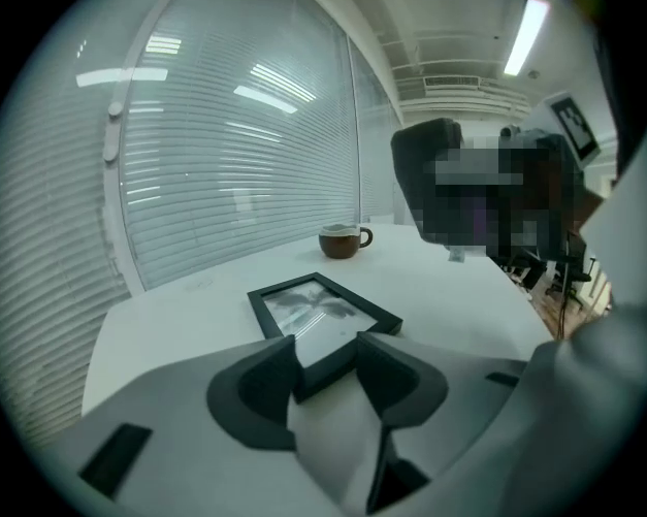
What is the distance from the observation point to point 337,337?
117 mm

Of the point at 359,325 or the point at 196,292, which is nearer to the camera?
the point at 359,325

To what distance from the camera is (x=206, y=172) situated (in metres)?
0.284

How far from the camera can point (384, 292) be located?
0.219 m

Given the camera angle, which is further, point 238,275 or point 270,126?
point 270,126

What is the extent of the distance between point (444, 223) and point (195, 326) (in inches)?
11.66

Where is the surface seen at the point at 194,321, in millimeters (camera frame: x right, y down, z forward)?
(-169, 83, 162)

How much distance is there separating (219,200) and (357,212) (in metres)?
0.775

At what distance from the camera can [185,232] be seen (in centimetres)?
27.5

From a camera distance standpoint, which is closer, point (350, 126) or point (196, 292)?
point (196, 292)

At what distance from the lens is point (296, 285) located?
0.684ft

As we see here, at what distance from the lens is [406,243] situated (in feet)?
1.561

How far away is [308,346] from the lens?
121mm

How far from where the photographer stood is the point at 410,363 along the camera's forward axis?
5.9cm

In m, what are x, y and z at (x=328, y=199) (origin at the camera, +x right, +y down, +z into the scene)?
(0.024, -0.271, 0.687)

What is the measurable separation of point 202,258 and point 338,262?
1.059ft

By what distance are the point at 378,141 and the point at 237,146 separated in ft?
3.992
